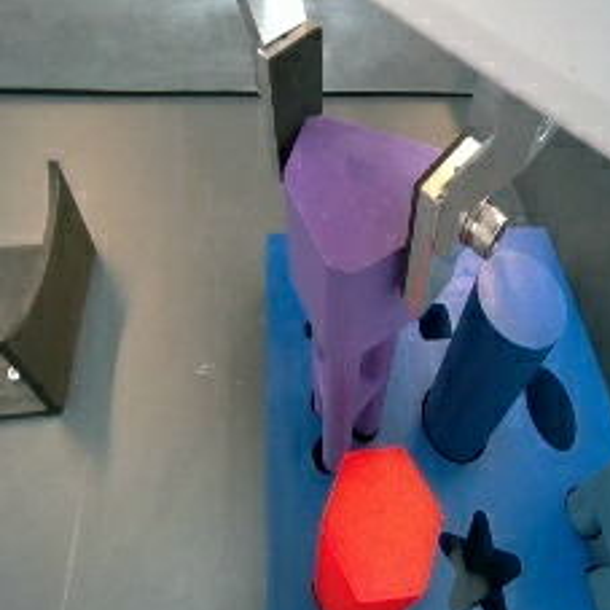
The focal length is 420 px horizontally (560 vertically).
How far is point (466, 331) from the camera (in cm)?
19.7
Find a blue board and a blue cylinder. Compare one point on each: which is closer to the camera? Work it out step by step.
Blue board: at (522, 482), depth ≈ 25.0 cm
Blue cylinder: at (514, 313), depth ≈ 18.0 cm
Comparison: 18.0 < 25.0
Closer: blue cylinder
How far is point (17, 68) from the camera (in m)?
0.446
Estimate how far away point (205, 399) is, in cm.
31.3
